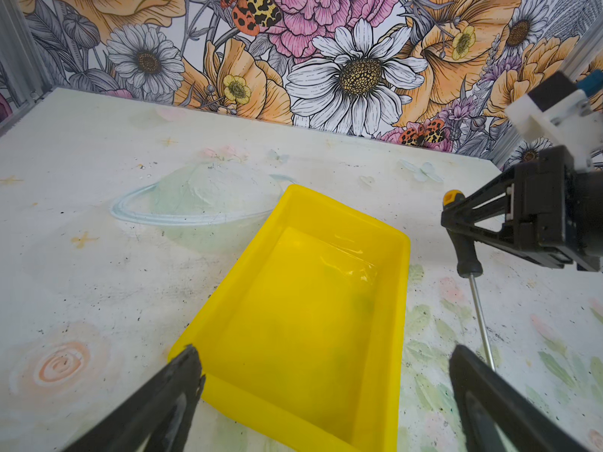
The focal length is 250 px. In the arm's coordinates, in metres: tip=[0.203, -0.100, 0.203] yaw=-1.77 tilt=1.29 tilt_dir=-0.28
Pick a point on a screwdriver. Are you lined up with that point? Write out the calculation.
Screwdriver: at (467, 256)
Where the gripper would land if lowered vertically: (275, 433)
Error right in the picture ~ 0.150 m
Error up in the picture ~ 0.115 m
Picture right, in the arm's axes = (cos(yaw), sin(yaw)) = (cos(-1.77), sin(-1.77)) = (-0.198, -0.980)
Picture up, in the arm's axes = (-sin(yaw), cos(yaw)) = (0.980, -0.198)
Move = error right * picture right + error up * picture up = 0.150 * (-0.198, -0.980) + 0.115 * (0.980, -0.198) = (0.083, -0.170) m
Goal = tip + move = (0.203, -0.100) + (0.083, -0.170) = (0.286, -0.270) m
Length of the move = sqrt(0.083**2 + (-0.170)**2) = 0.189 m
Lined up (within 0.02 m)? 0.189 >= 0.02, so no
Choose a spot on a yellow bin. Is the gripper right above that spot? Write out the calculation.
Yellow bin: at (404, 274)
Where the gripper would land if lowered vertically: (275, 433)
Error right in the picture ~ 0.131 m
Error up in the picture ~ 0.143 m
Picture right, in the arm's axes = (cos(yaw), sin(yaw)) = (cos(-1.77), sin(-1.77)) = (-0.198, -0.980)
Picture up, in the arm's axes = (-sin(yaw), cos(yaw)) = (0.980, -0.198)
Move = error right * picture right + error up * picture up = 0.131 * (-0.198, -0.980) + 0.143 * (0.980, -0.198) = (0.114, -0.157) m
Goal = tip + move = (0.203, -0.100) + (0.114, -0.157) = (0.317, -0.257) m
Length of the move = sqrt(0.114**2 + (-0.157)**2) = 0.194 m
Lined up (within 0.02 m)? 0.194 >= 0.02, so no
